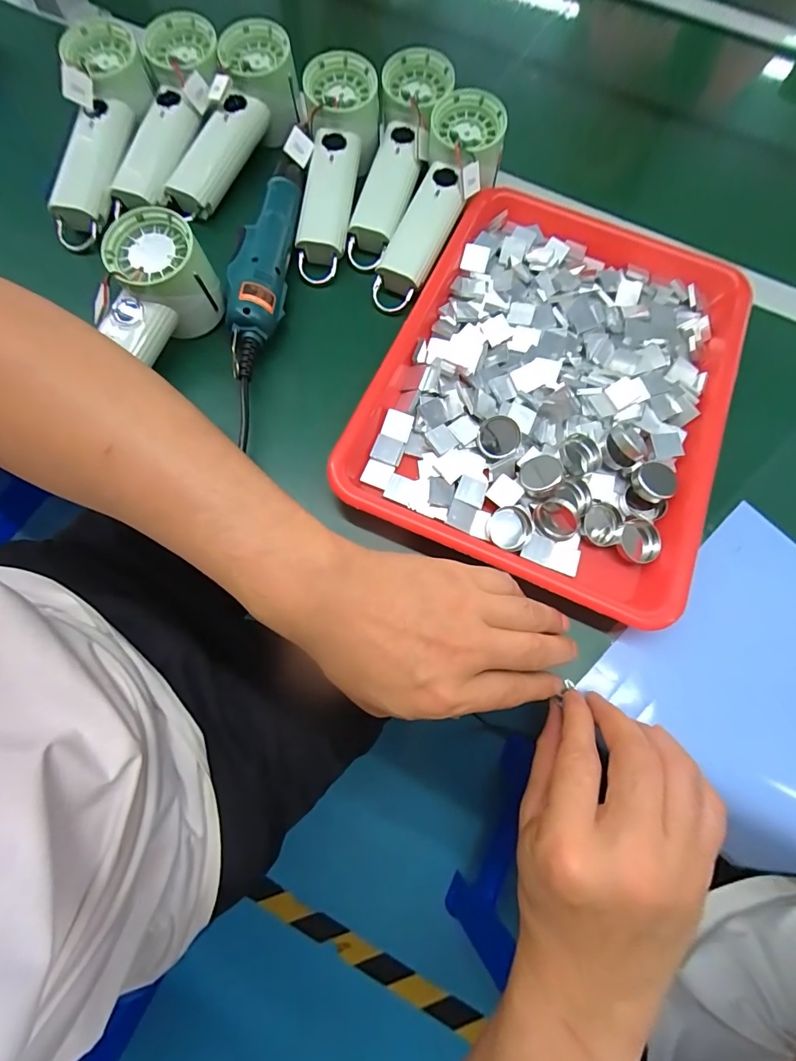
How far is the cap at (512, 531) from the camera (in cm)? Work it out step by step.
Edge pixels: (485, 528), (534, 528)
Real size ~ 3.4 cm
Size in the image = 534 - 485 = 49 px
Focal length ~ 420 px
Depth = focal length * real size / size in the image = 420 * 3.4 / 49 = 29.1 cm
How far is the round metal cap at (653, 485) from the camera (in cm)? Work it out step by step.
Edge pixels: (630, 482), (677, 482)
Real size ~ 3.4 cm
Size in the image = 677 - 630 = 47 px
Depth = focal length * real size / size in the image = 420 * 3.4 / 47 = 30.4 cm
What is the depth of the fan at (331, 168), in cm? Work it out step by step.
Edge pixels: (337, 50), (327, 284)
Real size ~ 20.1 cm
Size in the image = sqrt((337 - 327)**2 + (284 - 50)**2) = 234 px
Depth = focal length * real size / size in the image = 420 * 20.1 / 234 = 36.1 cm
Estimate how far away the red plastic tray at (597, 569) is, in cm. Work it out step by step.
Edge pixels: (338, 437), (685, 606)
Real size ~ 30.0 cm
Size in the image = sqrt((685 - 338)**2 + (606 - 437)**2) = 386 px
Depth = focal length * real size / size in the image = 420 * 30.0 / 386 = 32.6 cm
